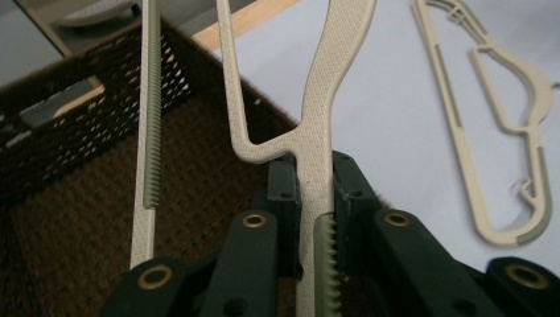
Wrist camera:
Length of the straight line joining pixel (x=211, y=56) and pixel (x=329, y=263) (centimeters)? 22.7 cm
How far is pixel (x=211, y=56) from me, looking through this camera (centimeters)? 25.6 cm
Which of these is closer to the viewer: pixel (x=342, y=145) or pixel (x=429, y=226)? Pixel (x=429, y=226)
How far away does pixel (x=89, y=246) sit from the point where this was shot (centimeters)? 29.5 cm
How far back from the lens is pixel (x=93, y=303) (centimeters)? 26.5 cm
How far off is pixel (x=329, y=263) from whoever took this picture (centimeters)? 7.9 cm
